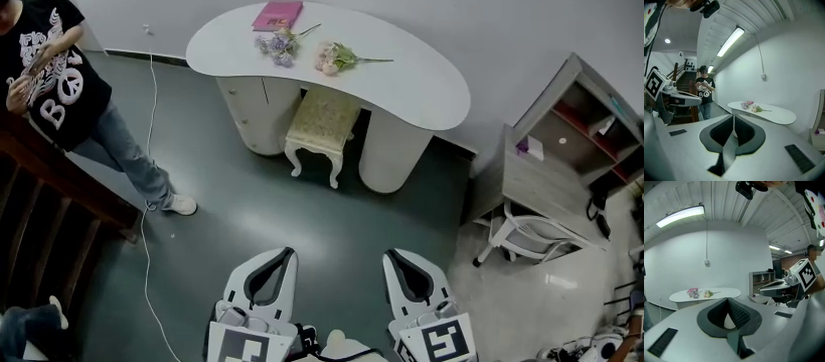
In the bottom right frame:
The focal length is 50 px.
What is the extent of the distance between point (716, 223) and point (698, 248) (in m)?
0.848

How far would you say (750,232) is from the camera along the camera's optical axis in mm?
1381

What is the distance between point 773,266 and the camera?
1.833m

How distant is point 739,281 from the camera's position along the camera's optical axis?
1.220 m

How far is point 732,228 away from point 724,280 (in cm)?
136.8

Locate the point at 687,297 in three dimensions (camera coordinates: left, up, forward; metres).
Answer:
(0.647, -0.367, 0.539)

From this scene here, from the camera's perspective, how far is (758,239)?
1441 mm

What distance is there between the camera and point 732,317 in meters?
0.082

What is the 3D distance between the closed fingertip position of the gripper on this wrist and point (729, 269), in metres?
1.059

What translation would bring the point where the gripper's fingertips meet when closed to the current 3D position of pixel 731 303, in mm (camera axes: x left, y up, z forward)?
(1, -8, -16)

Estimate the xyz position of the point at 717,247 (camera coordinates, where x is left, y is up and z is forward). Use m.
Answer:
(0.368, 0.531, 1.097)

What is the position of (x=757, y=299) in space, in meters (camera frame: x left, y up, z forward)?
(-0.499, -0.606, 1.038)

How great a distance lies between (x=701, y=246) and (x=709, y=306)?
1.307m

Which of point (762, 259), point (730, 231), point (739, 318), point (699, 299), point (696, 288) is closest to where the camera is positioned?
point (739, 318)

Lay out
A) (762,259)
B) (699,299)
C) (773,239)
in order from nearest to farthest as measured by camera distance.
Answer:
(699,299)
(762,259)
(773,239)

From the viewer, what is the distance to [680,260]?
0.853m

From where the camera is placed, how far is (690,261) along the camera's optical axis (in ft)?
3.034

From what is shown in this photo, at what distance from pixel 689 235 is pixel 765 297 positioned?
93.01 inches

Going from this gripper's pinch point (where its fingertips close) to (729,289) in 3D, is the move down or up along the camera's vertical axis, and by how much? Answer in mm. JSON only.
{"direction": "down", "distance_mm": 273}

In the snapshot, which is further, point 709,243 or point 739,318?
point 709,243

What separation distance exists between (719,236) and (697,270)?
950mm

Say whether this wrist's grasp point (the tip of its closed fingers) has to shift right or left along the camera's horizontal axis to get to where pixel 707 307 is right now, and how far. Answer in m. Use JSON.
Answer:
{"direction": "left", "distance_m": 0.036}

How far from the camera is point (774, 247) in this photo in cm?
229.5

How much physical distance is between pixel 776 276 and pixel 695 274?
2488 mm

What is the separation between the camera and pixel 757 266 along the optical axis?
1365 millimetres

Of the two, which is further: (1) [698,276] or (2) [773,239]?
(2) [773,239]

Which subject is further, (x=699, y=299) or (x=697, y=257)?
(x=697, y=257)
